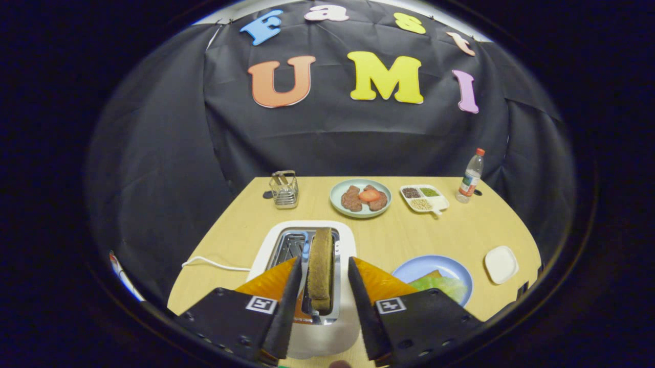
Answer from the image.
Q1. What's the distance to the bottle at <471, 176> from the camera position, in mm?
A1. 414mm

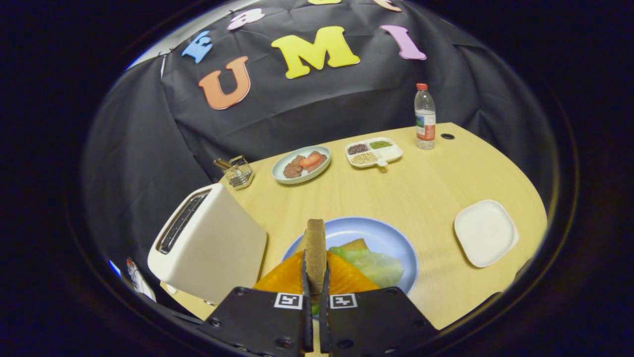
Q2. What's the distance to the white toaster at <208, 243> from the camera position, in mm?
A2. 147mm

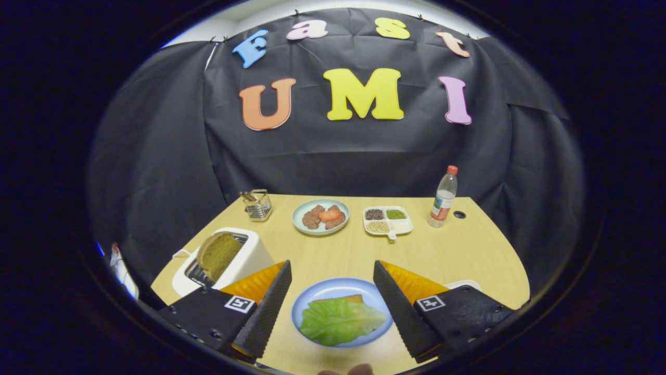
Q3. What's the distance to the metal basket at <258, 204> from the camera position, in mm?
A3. 547mm

